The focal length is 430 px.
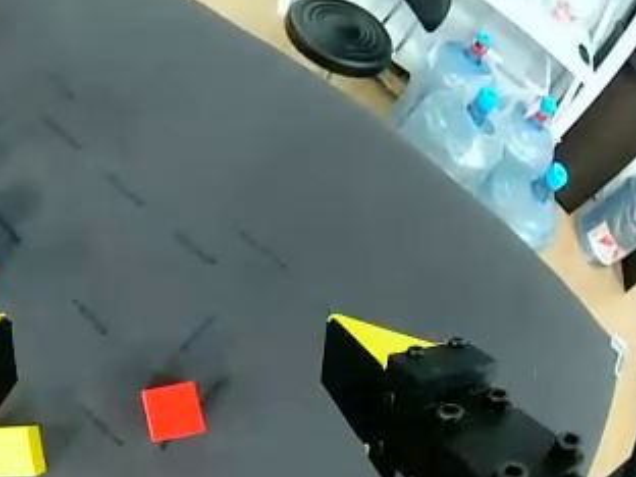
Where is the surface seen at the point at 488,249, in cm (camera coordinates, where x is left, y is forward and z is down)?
(-16.2, 38.5, 1.5)

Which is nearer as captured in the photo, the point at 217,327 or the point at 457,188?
the point at 217,327

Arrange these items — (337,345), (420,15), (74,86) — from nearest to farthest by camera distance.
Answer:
1. (337,345)
2. (74,86)
3. (420,15)

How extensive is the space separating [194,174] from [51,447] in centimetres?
22.0

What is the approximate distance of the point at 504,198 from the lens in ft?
3.360

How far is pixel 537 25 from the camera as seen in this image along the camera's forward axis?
1093 mm

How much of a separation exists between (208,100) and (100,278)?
0.179 meters

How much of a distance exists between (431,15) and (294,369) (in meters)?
0.979

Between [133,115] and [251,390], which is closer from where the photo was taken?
[251,390]

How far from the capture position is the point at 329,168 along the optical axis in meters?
0.357

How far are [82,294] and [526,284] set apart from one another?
38.3cm

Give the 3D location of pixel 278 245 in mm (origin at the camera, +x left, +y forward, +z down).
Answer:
(29, 312, 5)

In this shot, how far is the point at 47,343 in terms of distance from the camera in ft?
0.740

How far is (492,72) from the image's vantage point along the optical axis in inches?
47.01

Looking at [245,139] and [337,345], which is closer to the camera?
[337,345]

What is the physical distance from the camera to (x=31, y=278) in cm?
23.6

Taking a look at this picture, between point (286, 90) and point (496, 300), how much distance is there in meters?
0.272

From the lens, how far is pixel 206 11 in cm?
39.6

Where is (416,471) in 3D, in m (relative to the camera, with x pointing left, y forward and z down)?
(-0.022, 0.073, 0.044)

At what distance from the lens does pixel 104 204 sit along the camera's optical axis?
27.6cm

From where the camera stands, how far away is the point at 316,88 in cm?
39.2

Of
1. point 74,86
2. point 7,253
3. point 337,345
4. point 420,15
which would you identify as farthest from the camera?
point 420,15

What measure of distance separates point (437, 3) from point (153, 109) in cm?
89.6
